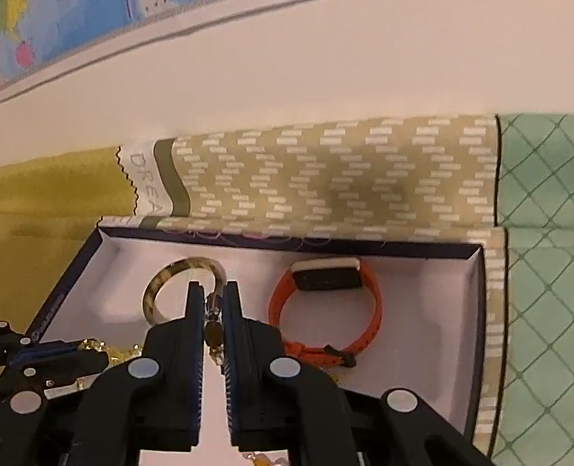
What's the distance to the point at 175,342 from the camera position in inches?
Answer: The depth of the point at 175,342 is 3.5 inches.
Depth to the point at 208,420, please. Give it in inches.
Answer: The camera's distance to the point at 208,420 comes out to 7.8 inches.
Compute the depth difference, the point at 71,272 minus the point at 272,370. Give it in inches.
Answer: The point at 71,272 sits deeper in the scene than the point at 272,370, by 8.0 inches.
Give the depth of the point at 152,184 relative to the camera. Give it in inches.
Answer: As far as I can tell, the point at 152,184 is 14.3 inches from the camera.
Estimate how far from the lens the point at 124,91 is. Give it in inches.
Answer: Along the camera's viewing axis, the point at 124,91 is 12.4 inches out.
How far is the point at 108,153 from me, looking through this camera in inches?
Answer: From where the picture was taken, the point at 108,153 is about 14.3 inches away.
